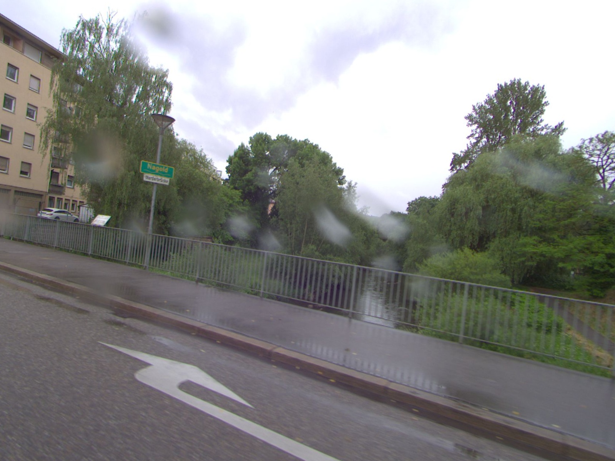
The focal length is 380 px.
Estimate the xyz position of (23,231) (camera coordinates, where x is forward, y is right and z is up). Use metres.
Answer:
(13.82, -10.75, -0.05)

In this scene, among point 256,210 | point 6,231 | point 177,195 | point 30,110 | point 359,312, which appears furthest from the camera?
point 256,210

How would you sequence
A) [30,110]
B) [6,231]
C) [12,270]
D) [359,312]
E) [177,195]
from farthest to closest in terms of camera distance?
[30,110]
[177,195]
[6,231]
[12,270]
[359,312]

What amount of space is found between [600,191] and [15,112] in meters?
56.9

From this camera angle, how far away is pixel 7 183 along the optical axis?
3581cm

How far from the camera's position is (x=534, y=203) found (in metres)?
44.2

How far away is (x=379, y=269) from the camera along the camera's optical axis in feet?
24.1

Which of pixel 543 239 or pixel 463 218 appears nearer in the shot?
pixel 543 239

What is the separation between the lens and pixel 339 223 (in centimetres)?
4168

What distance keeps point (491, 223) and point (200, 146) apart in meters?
35.3

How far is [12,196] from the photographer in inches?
1440

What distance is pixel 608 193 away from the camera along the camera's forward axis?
124 ft

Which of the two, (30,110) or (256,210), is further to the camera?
(256,210)

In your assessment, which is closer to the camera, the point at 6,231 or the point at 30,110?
the point at 6,231

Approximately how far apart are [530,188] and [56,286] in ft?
163

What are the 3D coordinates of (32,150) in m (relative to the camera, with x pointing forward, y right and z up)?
(38.26, -28.61, 8.06)

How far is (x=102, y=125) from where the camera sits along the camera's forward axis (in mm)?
27156

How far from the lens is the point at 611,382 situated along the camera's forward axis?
1815cm

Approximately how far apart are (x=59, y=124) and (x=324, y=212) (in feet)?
88.2

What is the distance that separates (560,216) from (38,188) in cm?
5418

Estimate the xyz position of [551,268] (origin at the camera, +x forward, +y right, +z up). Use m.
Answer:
(57.99, 35.88, -5.47)

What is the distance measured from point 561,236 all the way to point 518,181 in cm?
818

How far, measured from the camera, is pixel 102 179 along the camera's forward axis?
28900 millimetres
